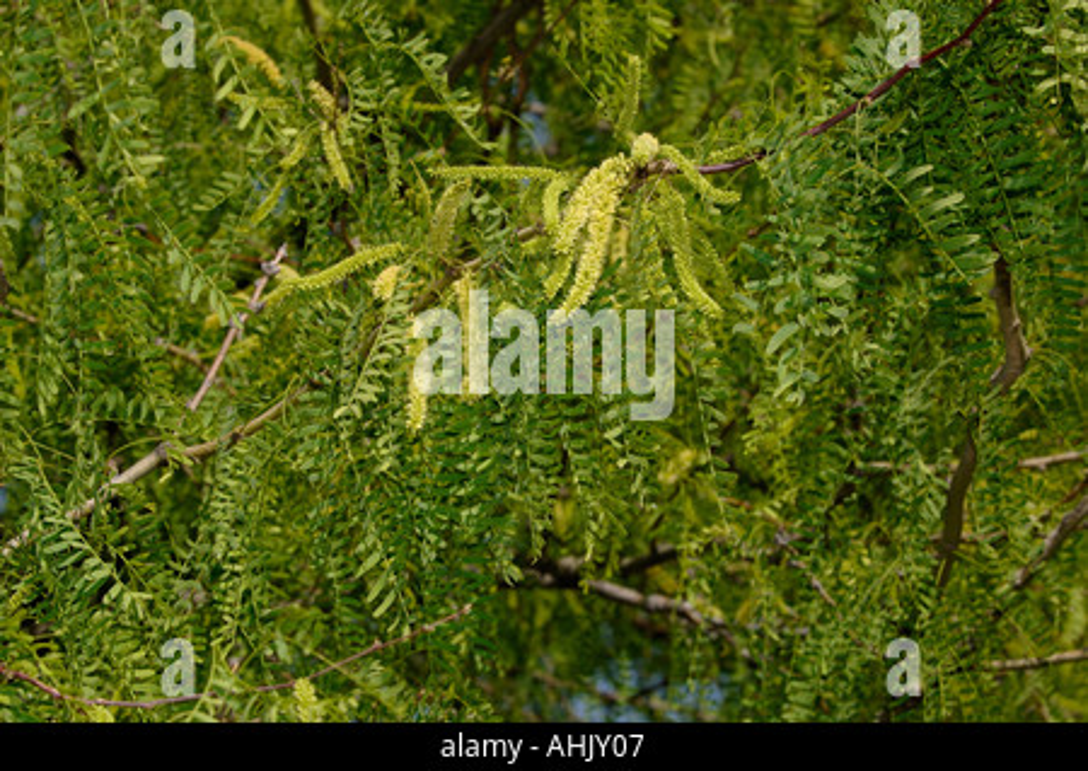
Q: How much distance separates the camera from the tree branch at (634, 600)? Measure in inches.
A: 45.5 in
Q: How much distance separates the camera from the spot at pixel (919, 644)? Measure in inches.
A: 35.4 in
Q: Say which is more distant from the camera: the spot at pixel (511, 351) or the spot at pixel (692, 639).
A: the spot at pixel (692, 639)
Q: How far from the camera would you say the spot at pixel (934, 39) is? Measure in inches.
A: 28.9 in
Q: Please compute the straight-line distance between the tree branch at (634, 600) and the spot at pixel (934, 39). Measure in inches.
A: 19.7 in
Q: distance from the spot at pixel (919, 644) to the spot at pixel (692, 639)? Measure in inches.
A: 7.7 in
